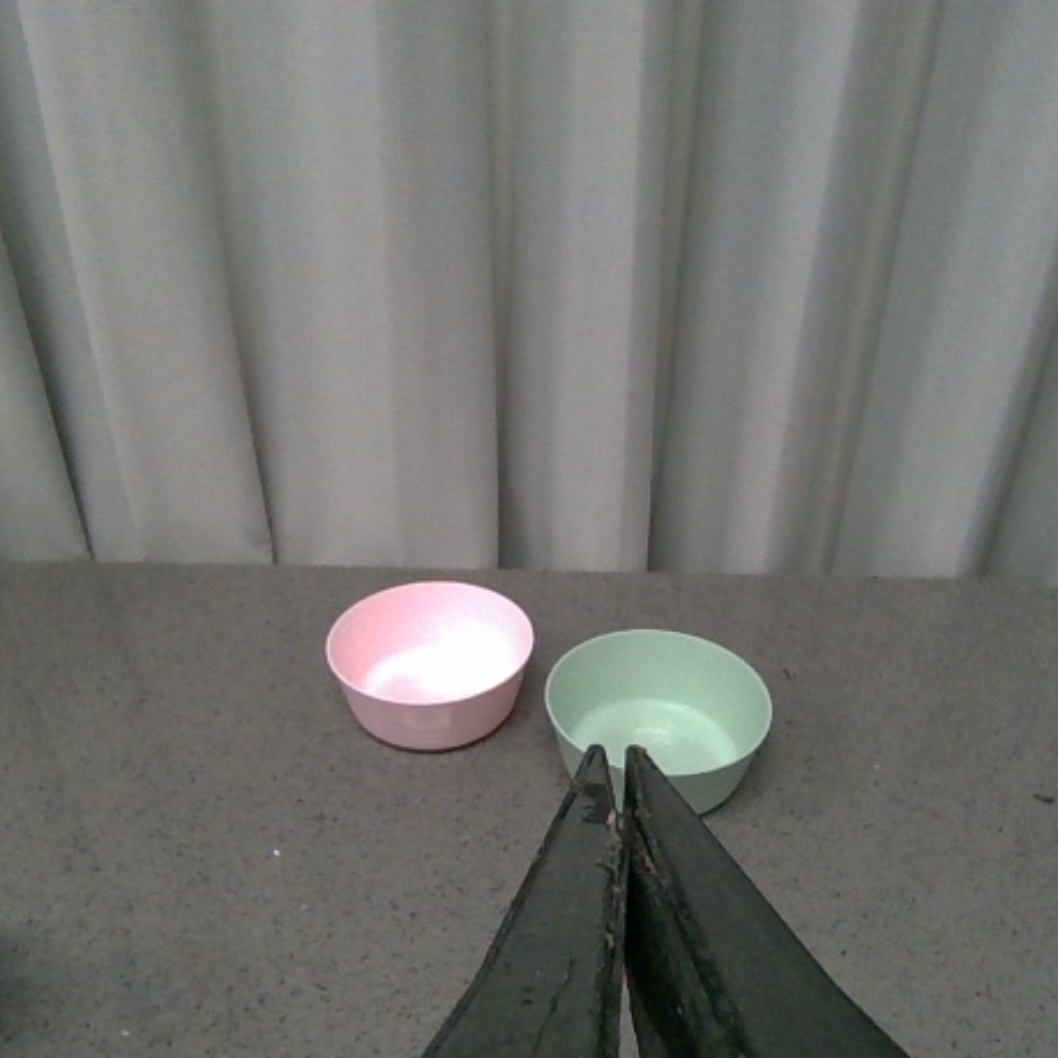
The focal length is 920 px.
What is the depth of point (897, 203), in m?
0.594
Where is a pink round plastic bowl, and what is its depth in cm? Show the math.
Location: (429, 655)
Edges: (349, 704), (526, 615)
Size in the image = sqrt((526 - 349)^2 + (704 - 615)^2) = 198 px
Physical size ≈ 11.9 cm
Distance = focal length * physical size / size in the image = 920 * 11.9 / 198 = 55.3 cm
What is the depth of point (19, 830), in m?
0.471
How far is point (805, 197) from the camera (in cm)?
56.5
